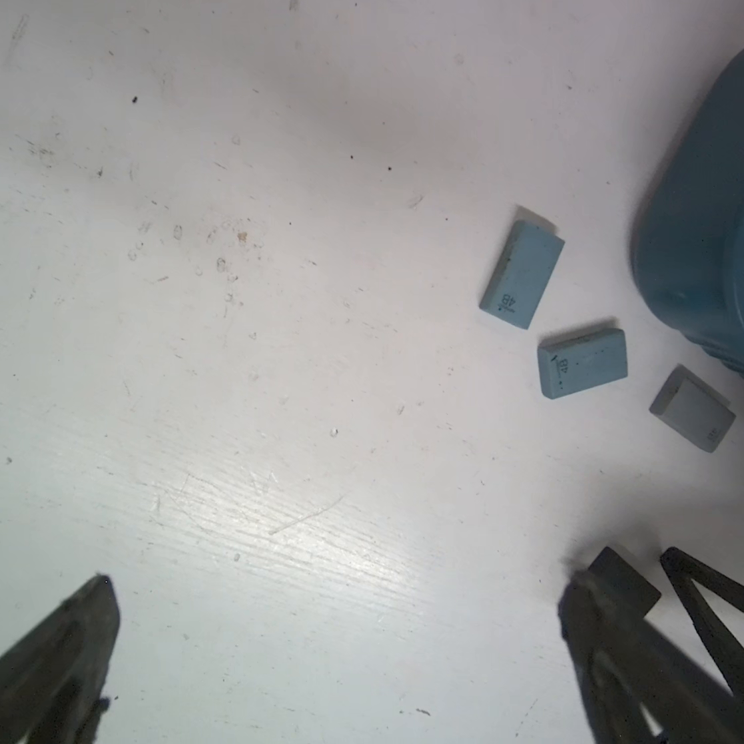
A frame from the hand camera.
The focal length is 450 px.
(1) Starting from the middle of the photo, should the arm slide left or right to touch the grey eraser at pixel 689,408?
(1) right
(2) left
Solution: 1
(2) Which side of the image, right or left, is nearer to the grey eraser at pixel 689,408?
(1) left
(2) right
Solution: 2
